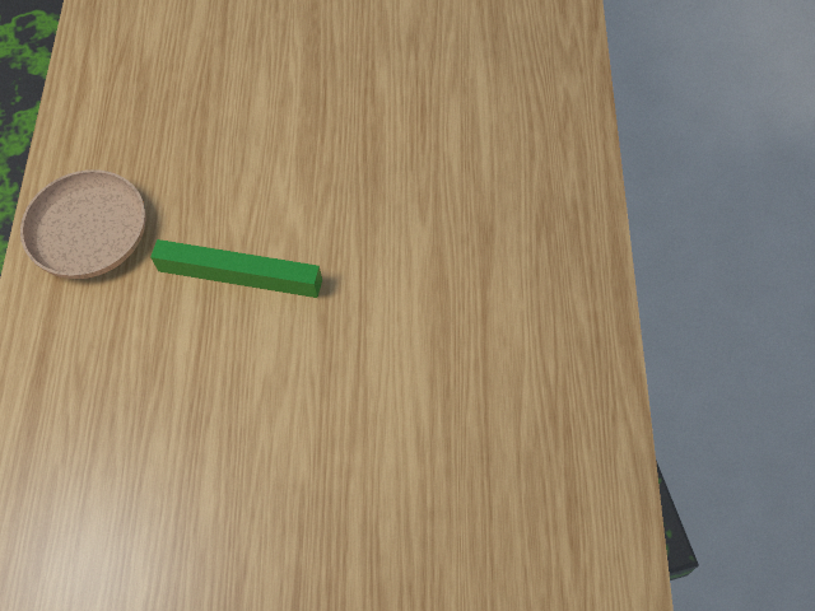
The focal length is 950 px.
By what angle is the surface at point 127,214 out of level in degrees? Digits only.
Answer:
0
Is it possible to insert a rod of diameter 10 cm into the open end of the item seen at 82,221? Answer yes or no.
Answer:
no
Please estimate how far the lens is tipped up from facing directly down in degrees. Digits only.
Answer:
27
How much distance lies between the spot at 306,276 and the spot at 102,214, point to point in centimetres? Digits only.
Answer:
14
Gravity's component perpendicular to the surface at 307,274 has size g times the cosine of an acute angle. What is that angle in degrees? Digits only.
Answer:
0
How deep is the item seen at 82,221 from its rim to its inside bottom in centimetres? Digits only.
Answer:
1
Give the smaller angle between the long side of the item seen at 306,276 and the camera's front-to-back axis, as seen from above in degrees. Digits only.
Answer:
75
